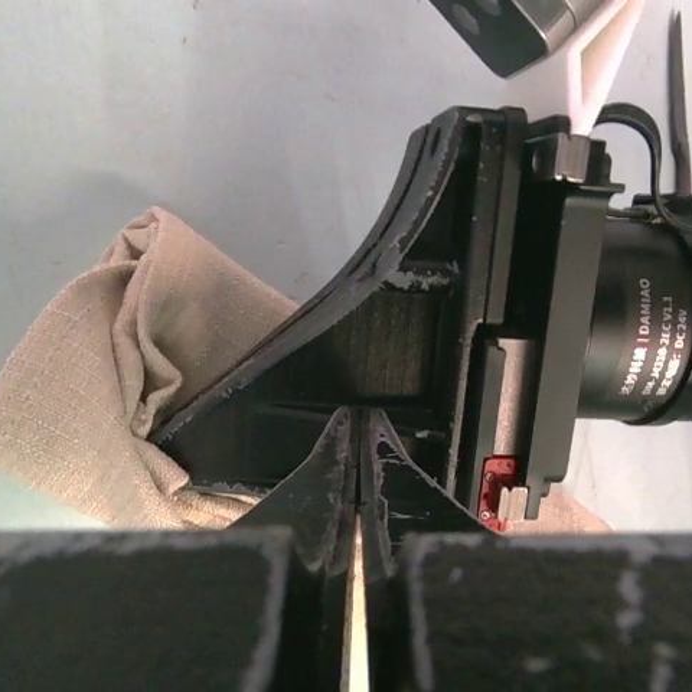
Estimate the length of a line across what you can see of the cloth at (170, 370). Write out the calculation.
Physical size: about 8.1 cm
Opposite edges: (78, 509), (240, 265)
Size in pixels = sqrt((240 - 78)^2 + (509 - 265)^2) = 293 px
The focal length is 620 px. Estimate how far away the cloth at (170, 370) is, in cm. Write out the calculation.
Depth = focal length * physical size / size in pixels = 620 * 8.1 / 293 = 17.1 cm
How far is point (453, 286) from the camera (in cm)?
14.7
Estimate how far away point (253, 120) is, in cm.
21.4
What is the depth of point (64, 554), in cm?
3.4
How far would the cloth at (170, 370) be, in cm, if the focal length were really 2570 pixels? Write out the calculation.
Depth = focal length * physical size / size in pixels = 2570 * 8.1 / 293 = 71.0 cm
